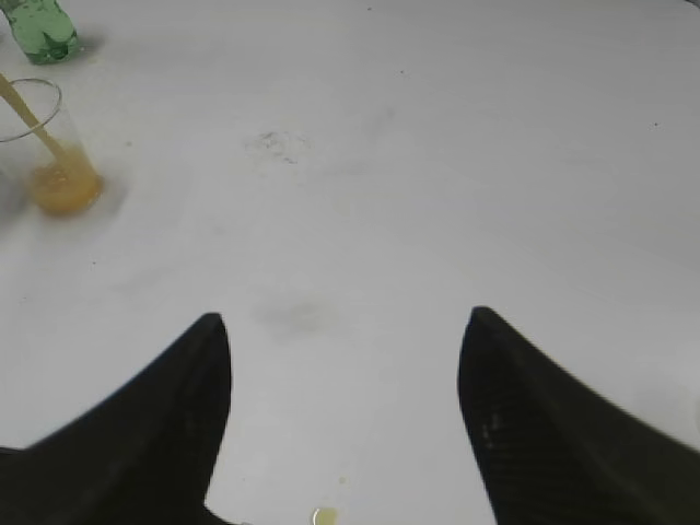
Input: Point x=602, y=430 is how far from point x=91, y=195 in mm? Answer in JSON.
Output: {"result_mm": 461}
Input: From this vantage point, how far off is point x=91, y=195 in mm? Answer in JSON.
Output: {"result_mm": 454}
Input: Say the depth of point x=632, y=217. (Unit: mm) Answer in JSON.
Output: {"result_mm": 421}
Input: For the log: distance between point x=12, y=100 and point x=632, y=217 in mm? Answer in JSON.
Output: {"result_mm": 480}
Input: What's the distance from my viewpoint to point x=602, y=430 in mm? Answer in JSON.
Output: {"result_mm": 75}
